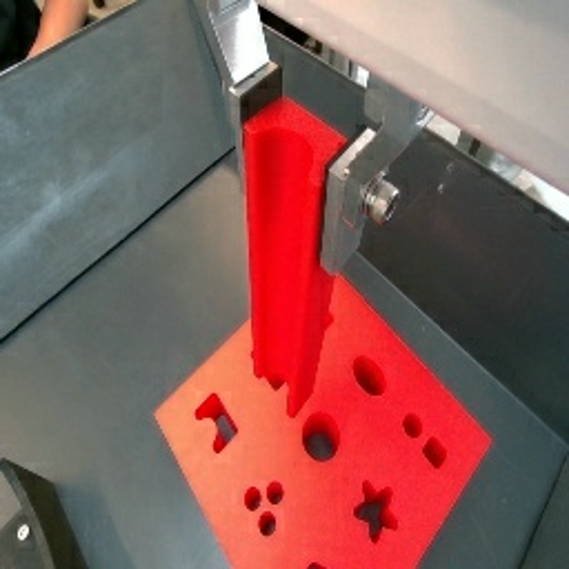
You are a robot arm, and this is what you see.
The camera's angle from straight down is 34°.
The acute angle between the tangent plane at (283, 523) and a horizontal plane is 1°.
